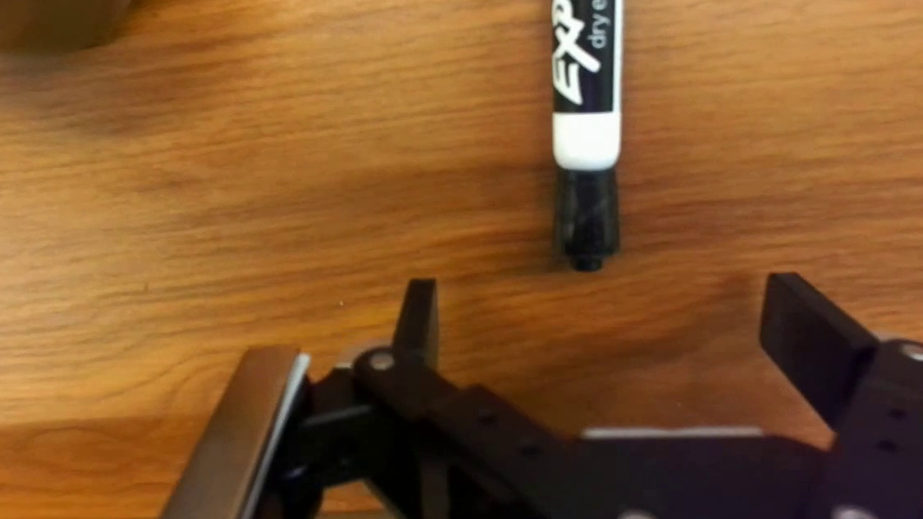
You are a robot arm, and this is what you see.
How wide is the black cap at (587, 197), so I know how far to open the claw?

About 1.8 cm

